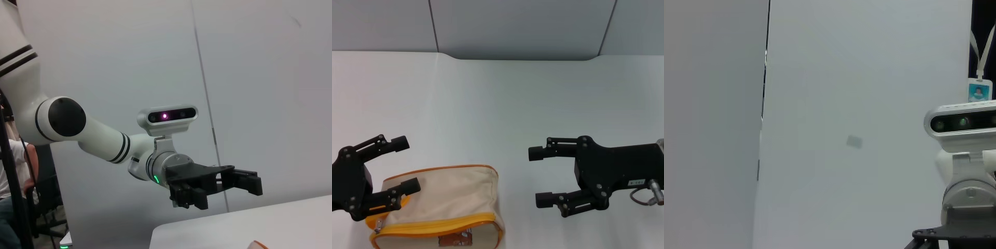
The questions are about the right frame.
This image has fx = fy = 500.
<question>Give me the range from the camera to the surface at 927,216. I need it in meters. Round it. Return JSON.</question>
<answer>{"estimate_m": 0.97}</answer>
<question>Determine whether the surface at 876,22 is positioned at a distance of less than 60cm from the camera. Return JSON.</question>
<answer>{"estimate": false}</answer>
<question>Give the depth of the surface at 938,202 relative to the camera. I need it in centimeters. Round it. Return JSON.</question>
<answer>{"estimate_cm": 97}</answer>
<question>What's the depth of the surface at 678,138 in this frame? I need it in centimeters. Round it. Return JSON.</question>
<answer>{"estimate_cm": 77}</answer>
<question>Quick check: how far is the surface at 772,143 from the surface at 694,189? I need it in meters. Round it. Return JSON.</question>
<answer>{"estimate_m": 0.26}</answer>
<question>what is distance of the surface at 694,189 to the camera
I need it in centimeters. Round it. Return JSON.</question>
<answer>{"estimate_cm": 82}</answer>
